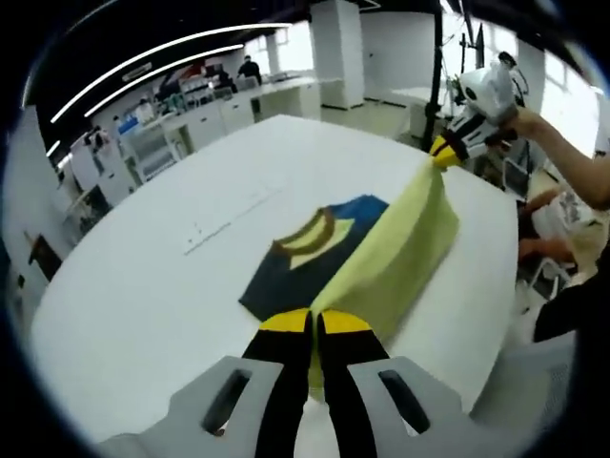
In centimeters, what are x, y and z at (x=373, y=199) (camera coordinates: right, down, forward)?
(12.7, -5.3, 41.9)

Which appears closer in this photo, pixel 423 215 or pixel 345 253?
pixel 423 215

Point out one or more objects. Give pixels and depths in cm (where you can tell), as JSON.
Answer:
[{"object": "garment", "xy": [315, 250], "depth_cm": 34.6}, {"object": "white table", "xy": [143, 286]}]

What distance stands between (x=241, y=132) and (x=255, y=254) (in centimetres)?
78.3

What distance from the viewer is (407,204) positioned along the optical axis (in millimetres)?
216

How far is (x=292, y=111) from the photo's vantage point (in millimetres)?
2710

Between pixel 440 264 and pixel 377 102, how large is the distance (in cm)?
493.8

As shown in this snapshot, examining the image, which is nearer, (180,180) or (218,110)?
(180,180)

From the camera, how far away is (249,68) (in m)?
2.973

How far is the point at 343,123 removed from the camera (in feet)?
9.575

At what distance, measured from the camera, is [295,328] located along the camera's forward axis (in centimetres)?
9.1

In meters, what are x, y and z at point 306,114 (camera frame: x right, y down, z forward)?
(-0.106, -1.644, 2.692)

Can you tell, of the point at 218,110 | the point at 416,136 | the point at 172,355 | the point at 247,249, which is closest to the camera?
the point at 172,355

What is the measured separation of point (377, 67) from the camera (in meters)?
3.401

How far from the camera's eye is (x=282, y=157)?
2.031 feet

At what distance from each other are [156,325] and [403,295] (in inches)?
16.24

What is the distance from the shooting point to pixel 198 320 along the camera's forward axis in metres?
0.268

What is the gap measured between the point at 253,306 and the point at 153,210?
0.522m
